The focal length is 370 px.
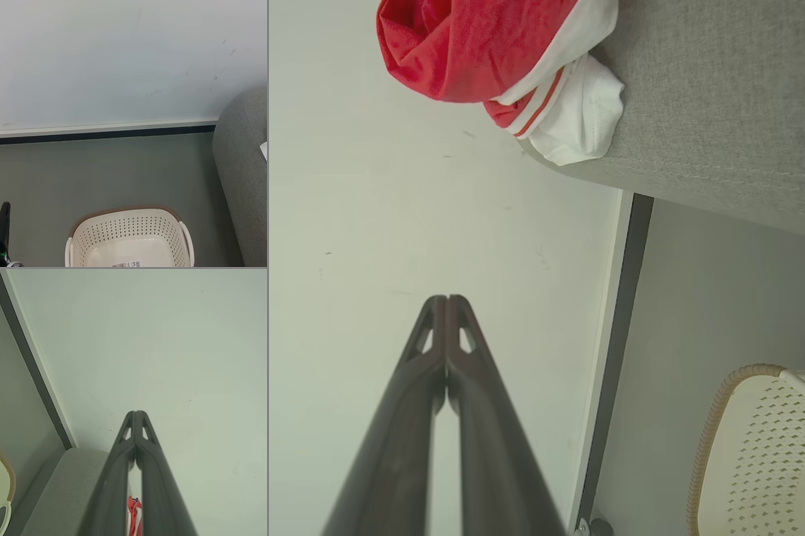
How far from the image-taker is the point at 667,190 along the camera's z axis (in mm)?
262

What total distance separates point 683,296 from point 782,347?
0.177 m

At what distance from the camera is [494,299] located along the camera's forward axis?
694mm

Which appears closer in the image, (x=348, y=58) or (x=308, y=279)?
(x=348, y=58)

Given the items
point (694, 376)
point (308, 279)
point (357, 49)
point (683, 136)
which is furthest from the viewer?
point (694, 376)

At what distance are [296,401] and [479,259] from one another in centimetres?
47.3

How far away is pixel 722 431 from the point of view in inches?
17.58

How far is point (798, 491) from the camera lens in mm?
494

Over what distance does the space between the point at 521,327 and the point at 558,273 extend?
13.2 centimetres

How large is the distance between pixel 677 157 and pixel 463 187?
439 mm

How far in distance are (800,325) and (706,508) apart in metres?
0.259

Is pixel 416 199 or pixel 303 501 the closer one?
pixel 416 199

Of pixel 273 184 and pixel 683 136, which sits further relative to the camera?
pixel 273 184

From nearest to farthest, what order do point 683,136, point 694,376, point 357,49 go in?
point 683,136
point 357,49
point 694,376

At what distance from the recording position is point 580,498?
0.960 m

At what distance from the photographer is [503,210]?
63.6 cm

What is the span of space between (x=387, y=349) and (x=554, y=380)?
374 millimetres

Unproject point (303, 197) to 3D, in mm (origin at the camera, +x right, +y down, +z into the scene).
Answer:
(-366, -115, 519)

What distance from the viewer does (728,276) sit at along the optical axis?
594mm

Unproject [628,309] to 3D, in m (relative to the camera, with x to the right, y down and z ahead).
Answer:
(0.184, 0.087, 0.797)

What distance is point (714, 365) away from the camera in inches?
24.52

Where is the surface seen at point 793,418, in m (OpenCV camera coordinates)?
(0.295, 0.176, 0.460)

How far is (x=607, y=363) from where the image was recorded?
83.1cm
